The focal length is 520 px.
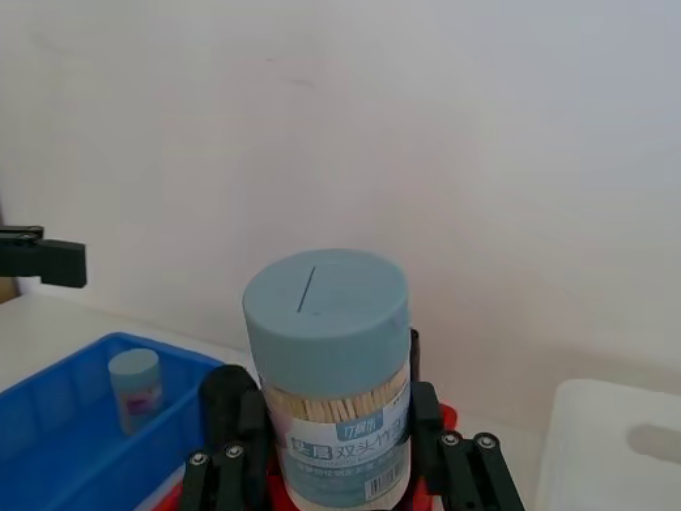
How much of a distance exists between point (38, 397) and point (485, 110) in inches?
20.58

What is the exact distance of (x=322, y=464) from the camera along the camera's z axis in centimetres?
14.2

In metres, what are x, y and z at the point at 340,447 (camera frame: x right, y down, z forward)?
(0.000, 0.052, 0.139)

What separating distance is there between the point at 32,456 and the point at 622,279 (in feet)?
1.93

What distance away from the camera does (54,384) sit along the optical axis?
20.95 inches

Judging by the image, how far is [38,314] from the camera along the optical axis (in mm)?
799

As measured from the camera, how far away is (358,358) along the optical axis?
0.12 meters

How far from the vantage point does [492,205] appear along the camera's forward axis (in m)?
0.49

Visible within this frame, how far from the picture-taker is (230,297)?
2.223 feet

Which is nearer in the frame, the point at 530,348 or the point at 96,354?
the point at 530,348

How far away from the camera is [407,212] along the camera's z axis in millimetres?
529

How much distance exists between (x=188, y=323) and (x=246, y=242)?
0.18 m

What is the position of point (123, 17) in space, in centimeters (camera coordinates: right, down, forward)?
(-26.0, -28.6, 60.1)

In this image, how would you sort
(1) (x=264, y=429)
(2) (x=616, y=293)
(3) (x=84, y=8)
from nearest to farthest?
(1) (x=264, y=429) < (2) (x=616, y=293) < (3) (x=84, y=8)

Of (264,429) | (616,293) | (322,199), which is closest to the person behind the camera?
(264,429)

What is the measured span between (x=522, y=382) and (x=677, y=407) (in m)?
0.15

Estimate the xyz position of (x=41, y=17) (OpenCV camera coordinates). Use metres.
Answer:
(-0.393, -0.313, 0.655)

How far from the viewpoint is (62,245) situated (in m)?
0.22

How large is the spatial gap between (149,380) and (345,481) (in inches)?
16.55

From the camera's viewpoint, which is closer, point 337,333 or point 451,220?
point 337,333

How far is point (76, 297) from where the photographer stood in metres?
0.83

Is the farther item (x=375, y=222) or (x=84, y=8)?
(x=84, y=8)

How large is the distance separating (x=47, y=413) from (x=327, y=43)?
1.565ft
